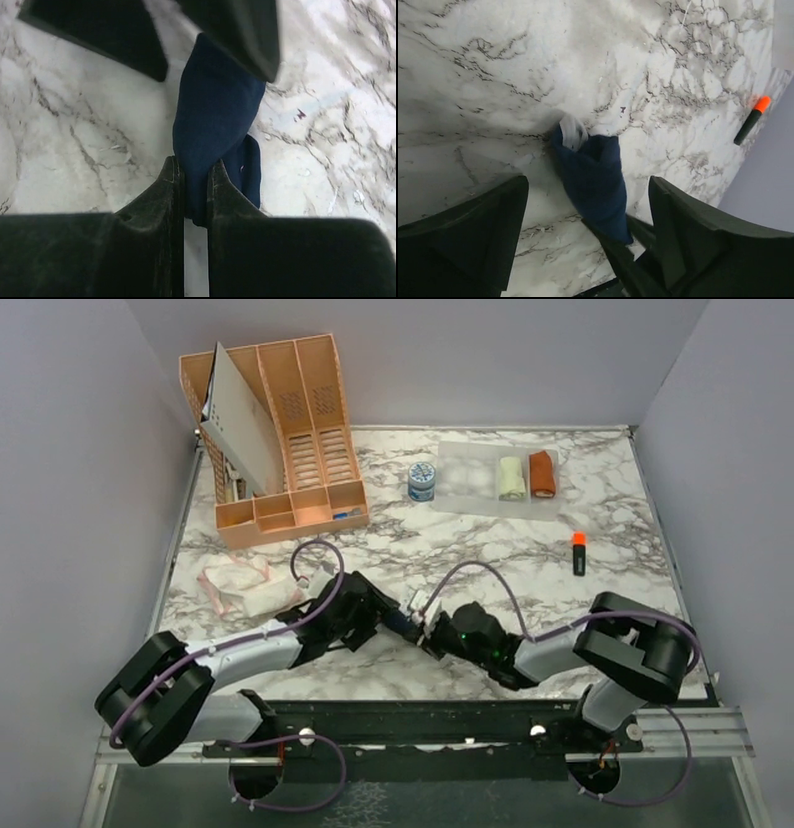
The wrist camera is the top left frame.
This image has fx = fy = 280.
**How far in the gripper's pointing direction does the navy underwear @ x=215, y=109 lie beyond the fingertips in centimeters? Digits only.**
1.3

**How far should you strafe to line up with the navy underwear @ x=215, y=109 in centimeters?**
right 0.8

